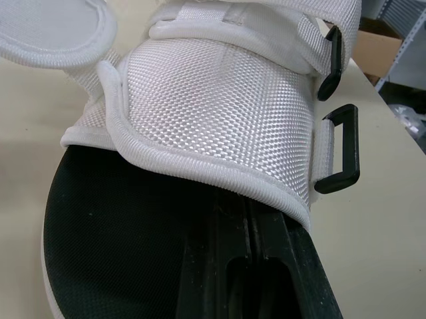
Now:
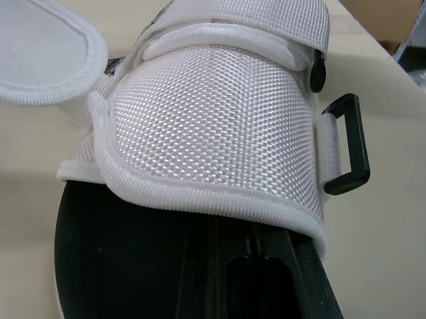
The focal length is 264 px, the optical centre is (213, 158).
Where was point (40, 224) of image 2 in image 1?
[37, 185]
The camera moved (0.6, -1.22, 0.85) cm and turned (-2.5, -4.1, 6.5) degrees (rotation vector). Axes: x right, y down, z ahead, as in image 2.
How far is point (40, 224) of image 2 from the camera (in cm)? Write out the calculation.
Same point in image 1: (37, 185)
Lens distortion: small
Without the rotation = (37, 185) rotated by (2.5, 4.1, -6.5) degrees = (67, 190)
Disparity in y = 190 - 224 = -34 px
Pixels from centre = 190 - 158 = 32 px
Depth = (focal length · move down - pixels from centre · move ahead) / disparity = (264 · (-1.22) - 32 · 0.85) / (-34) = (-322.08 - 27.2) / (-34) = -349.28 / (-34) = 10.3 cm
